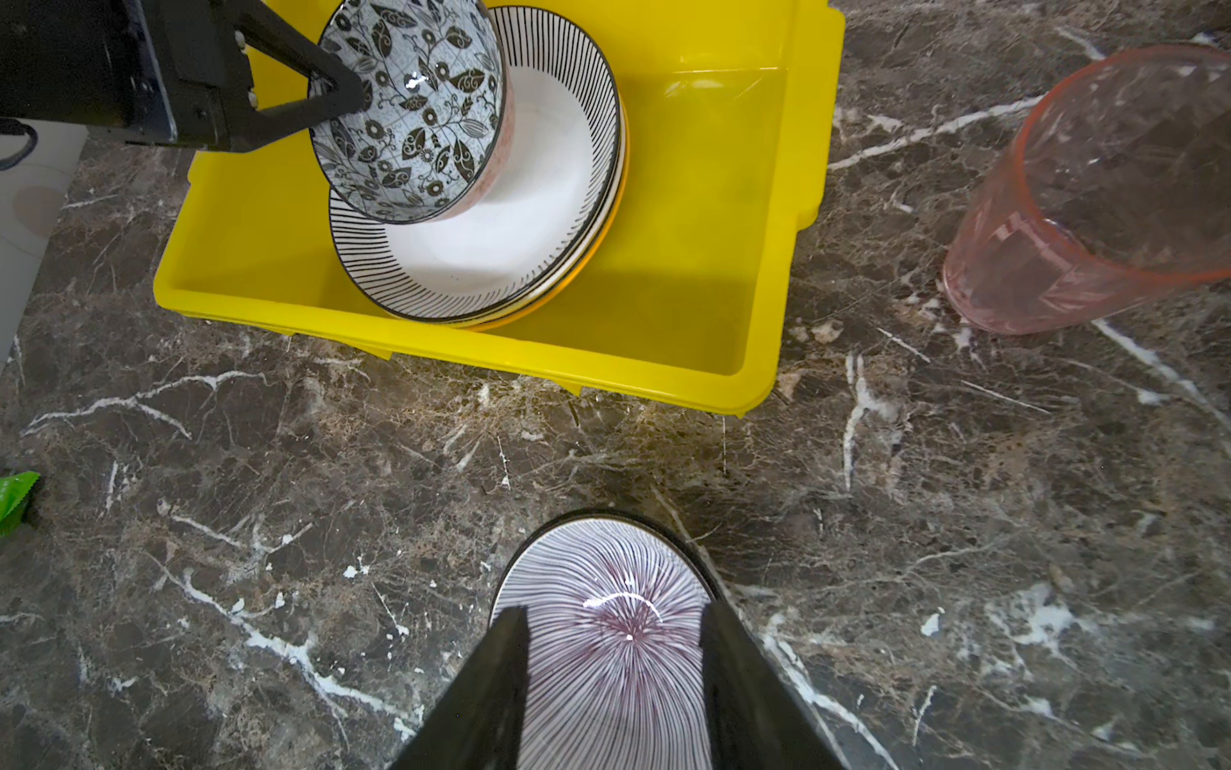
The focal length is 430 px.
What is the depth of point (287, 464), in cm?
33.3
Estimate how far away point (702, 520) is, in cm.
24.8
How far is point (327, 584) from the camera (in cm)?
30.3
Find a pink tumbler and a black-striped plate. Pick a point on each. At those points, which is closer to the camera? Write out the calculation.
Pink tumbler: pixel (1096, 226), depth ≈ 21.5 cm
Black-striped plate: pixel (455, 271), depth ≈ 28.6 cm
Compare the depths: 21.5 < 28.6
Closer: pink tumbler
